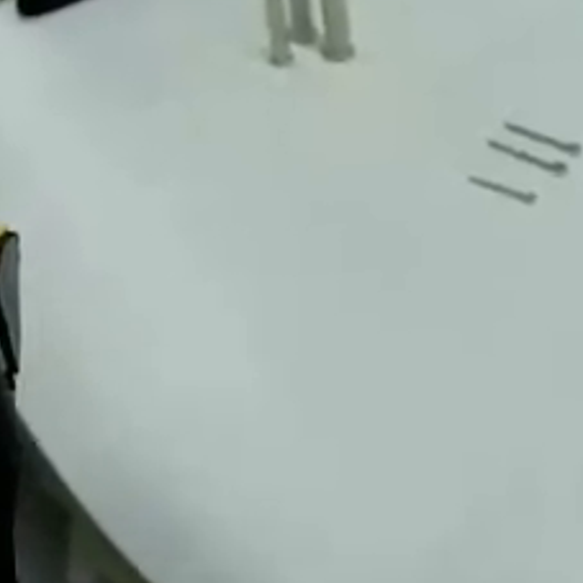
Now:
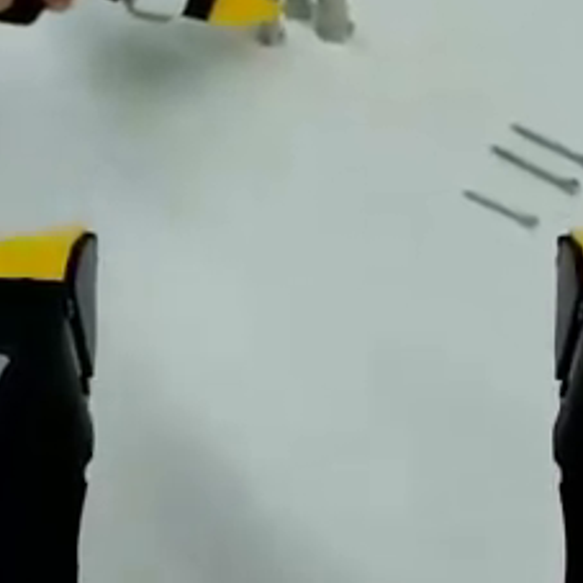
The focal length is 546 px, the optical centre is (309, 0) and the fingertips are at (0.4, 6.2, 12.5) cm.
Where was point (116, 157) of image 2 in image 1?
[131, 167]
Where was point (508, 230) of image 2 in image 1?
[509, 209]
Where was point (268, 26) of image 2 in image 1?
[276, 49]
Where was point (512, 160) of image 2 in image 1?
[505, 150]
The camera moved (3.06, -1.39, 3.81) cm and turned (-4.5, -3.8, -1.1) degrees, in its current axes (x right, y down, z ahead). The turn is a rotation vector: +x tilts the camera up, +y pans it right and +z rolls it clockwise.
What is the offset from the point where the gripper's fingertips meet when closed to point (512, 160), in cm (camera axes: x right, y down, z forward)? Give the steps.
Same point in image 1: (505, 150)
Lens distortion: large, but it has little effect on this depth
Without the rotation = (505, 150) rotated by (4.5, 3.8, 1.1) degrees = (540, 112)
Shift in y = 112 - 160 = -48 px
Pixels from centre = 112 - 0 = 112 px
Depth = (focal length · move down - pixels from centre · move ahead) / shift = (546 · (-1.39) - 112 · 3.81) / (-48) = (-758.94 - 426.72) / (-48) = -1185.66 / (-48) = 24.7 cm
Right of the camera ≈ 10.0 cm
Down from the camera ≈ 7.9 cm
Offset = (right, down, depth) - fingertips = (10.0, 7.9, 24.7) - (0.4, 6.2, 12.5) = (9.6, 1.7, 12.2) cm
If I closed now, would that point be between the fingertips? no
